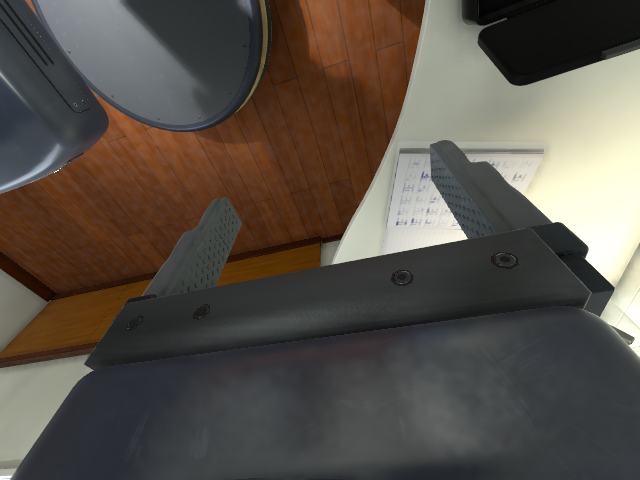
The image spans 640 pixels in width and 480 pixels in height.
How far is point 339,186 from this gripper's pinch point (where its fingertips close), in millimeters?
1153

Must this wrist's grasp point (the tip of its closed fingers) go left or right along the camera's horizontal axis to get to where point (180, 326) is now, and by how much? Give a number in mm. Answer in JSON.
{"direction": "left", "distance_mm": 38}

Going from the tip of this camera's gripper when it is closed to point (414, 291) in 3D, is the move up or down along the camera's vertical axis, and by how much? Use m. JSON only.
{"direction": "down", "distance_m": 0.040}

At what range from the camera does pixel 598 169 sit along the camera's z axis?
0.421 metres

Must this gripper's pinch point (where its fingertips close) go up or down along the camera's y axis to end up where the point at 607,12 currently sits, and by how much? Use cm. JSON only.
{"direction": "up", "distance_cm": 16.9}

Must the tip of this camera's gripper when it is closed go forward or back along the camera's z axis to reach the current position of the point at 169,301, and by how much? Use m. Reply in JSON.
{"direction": "back", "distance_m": 0.075}

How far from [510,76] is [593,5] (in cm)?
10.3

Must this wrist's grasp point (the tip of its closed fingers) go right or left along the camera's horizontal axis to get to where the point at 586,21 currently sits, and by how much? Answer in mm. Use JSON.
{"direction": "right", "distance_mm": 231}

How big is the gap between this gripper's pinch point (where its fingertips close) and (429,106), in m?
0.301

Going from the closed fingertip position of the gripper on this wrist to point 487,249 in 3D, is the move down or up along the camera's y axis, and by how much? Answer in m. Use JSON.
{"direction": "down", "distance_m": 0.031}

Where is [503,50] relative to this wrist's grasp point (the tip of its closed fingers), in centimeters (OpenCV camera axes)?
(16.8, -14.8, 10.5)

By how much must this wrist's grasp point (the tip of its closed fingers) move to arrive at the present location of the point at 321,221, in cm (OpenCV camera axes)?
(0.5, -6.5, 125.5)

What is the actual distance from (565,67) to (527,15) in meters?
0.085

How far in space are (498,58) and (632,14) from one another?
0.100 metres

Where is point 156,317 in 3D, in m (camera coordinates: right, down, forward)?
(-0.044, 0.021, 0.074)

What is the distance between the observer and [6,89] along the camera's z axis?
24.9 centimetres

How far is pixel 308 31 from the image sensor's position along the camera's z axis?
92.4 centimetres

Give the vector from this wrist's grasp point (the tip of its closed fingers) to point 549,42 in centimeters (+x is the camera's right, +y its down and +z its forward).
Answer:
(20.0, -14.6, 9.2)

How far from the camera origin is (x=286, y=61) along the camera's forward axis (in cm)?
97.9

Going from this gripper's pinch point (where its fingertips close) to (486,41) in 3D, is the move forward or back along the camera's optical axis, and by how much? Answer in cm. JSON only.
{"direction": "forward", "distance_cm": 12.0}
